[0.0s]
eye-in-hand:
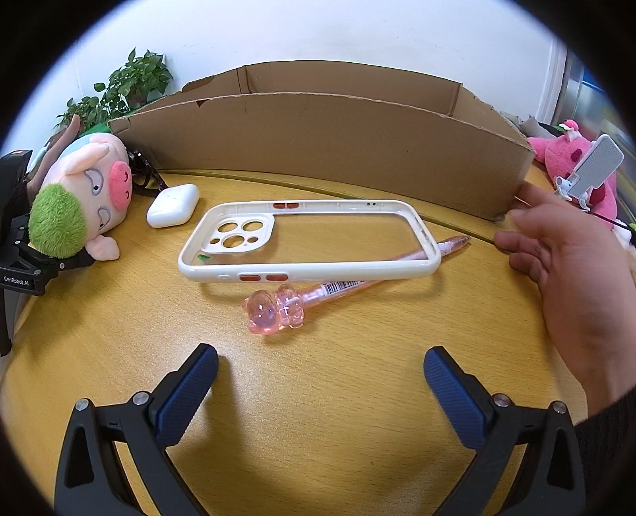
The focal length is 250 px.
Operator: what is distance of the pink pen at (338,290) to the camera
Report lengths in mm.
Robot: 128mm.
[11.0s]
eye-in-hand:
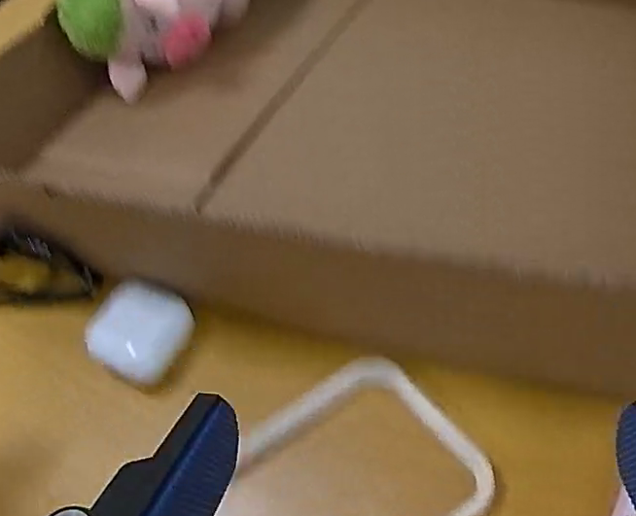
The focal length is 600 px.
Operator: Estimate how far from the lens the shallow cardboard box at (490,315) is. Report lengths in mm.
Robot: 181mm.
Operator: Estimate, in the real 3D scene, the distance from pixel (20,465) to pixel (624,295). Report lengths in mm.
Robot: 251mm.
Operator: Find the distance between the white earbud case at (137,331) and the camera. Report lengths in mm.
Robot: 250mm.
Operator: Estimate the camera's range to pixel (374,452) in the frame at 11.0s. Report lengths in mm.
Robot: 210mm.
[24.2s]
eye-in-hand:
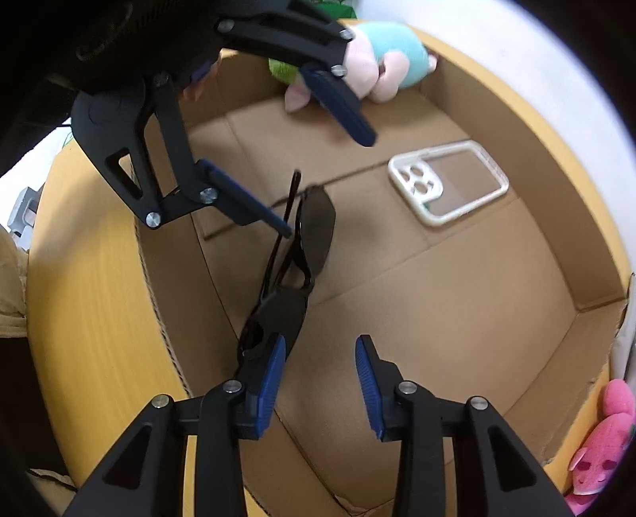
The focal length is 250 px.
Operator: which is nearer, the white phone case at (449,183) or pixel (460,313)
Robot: Pixel (460,313).
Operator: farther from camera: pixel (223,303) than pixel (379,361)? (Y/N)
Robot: Y.
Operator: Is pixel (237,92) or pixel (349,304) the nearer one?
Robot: Pixel (349,304).
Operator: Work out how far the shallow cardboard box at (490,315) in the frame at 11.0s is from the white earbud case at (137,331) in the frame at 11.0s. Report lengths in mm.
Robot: 150mm.
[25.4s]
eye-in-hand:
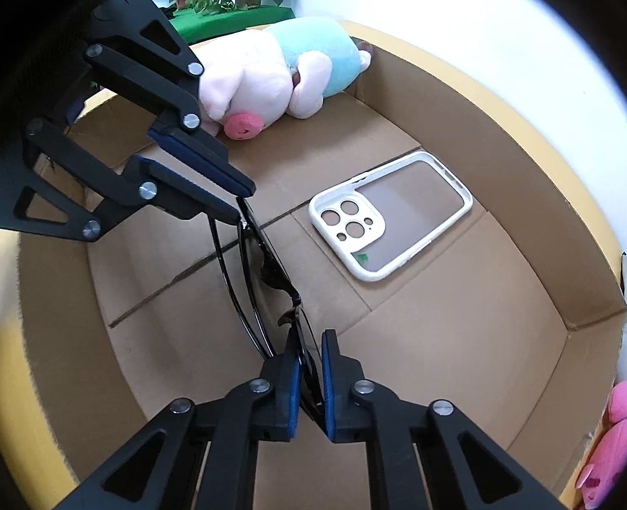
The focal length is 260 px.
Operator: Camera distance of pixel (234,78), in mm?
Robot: 144mm.
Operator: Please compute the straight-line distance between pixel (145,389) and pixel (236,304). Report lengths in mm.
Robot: 89mm.
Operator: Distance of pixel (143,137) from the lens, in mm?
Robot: 205mm.
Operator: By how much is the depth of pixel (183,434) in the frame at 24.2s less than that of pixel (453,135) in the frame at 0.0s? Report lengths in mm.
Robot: 64mm.
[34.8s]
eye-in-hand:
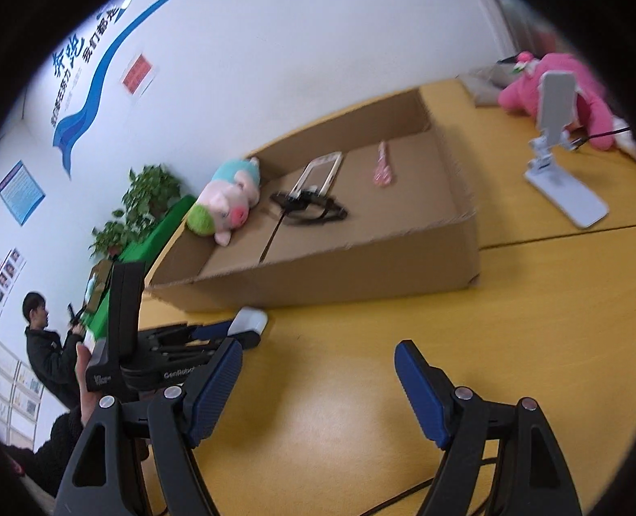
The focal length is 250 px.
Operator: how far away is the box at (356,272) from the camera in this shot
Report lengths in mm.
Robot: 181mm.
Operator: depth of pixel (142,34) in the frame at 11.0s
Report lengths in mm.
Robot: 376mm.
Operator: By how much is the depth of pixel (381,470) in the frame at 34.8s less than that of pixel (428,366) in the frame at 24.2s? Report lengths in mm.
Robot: 42mm.
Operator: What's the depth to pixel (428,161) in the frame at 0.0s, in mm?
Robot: 154mm.
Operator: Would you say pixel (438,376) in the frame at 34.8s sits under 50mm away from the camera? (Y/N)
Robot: N.
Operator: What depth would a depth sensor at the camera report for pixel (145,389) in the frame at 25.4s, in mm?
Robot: 124mm.
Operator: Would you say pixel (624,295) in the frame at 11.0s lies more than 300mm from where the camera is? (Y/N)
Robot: N.
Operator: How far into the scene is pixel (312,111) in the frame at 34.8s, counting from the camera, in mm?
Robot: 850mm.
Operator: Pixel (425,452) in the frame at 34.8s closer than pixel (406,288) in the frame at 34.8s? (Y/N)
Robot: Y.
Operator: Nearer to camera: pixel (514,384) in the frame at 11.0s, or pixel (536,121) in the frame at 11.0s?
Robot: Pixel (514,384) in the frame at 11.0s.
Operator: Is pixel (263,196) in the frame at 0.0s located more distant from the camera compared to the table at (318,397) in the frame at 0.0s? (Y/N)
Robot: Y.
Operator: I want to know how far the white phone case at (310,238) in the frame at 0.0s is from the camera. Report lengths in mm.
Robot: 163mm.
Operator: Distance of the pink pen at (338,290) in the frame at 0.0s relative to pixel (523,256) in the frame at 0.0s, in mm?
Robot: 142mm.
